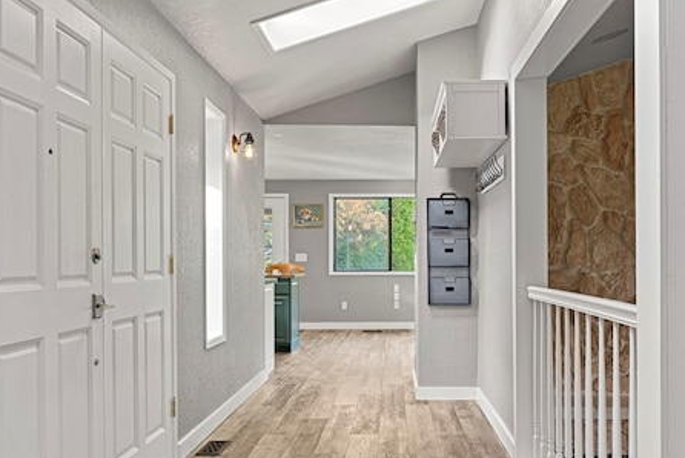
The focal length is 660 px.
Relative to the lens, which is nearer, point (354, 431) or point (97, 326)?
point (97, 326)

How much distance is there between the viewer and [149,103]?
3200mm

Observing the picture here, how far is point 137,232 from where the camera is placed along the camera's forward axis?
3.02 metres

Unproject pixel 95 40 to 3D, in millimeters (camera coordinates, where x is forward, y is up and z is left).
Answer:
(2648, 724, 945)

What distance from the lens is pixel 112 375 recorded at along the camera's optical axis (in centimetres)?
275

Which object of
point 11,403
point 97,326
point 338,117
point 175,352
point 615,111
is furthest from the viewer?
point 338,117

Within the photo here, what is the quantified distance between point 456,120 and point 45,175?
2.19 metres

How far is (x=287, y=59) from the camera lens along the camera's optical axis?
4.61m

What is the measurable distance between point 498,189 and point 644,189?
2378mm

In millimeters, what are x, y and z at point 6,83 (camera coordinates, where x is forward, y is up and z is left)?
(2063, 431, 996)

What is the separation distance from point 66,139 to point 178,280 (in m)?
1.30

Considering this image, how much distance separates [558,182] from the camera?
4.21 m

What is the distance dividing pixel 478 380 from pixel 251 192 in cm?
237

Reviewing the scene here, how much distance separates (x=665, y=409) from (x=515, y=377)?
67.3 inches

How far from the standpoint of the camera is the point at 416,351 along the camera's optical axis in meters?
5.10

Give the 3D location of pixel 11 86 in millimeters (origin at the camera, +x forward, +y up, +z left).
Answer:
(2085, 426, 993)

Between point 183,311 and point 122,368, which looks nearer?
point 122,368

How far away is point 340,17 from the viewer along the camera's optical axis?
4322mm

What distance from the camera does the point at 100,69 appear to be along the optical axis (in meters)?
2.68

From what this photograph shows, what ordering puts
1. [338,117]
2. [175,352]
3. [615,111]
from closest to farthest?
[175,352] < [615,111] < [338,117]

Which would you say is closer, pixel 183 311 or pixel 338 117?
pixel 183 311

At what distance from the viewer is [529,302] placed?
123 inches

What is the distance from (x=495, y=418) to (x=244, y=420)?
164 cm
